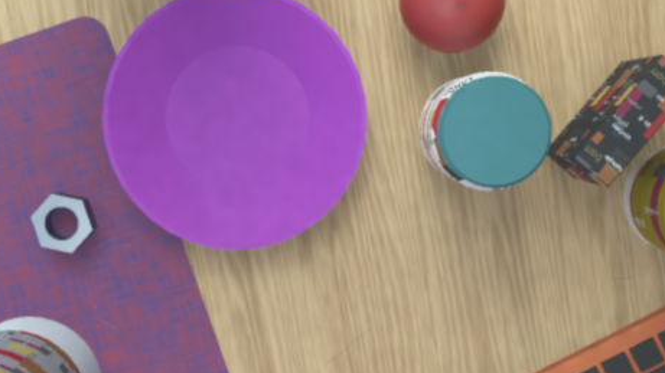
Work out how far the spot at pixel (23,366) is from the camera's viewpoint. (Unit: centimeters) Tell me briefly.
Approximately 56.1 cm.
The box near (621,118) to the jar near (486,130), how far (centimeters)? Tell me briefly.
Roughly 7.8 cm.
Would you say the nut near (46,226) sits under 30 cm away from the camera?
no
Now find how far the plate near (234,117) is from the spot at pixel (168,179). (Unit: centimeters) Tell me briefly.
5.4 cm
At what distance from the camera does the plate near (234,117) appear (centimeters)? Answer in a sentence.
The camera is 64.7 cm from the plate near (234,117).
What depth does the camera see the jar near (486,130) at (centimeters)? Answer in a sentence.
That's 54.9 cm.
Estimate the distance from the camera to the spot at pixel (218,248). (Unit: centimeters) Tell me briefly.
Roughly 63.4 cm from the viewpoint.
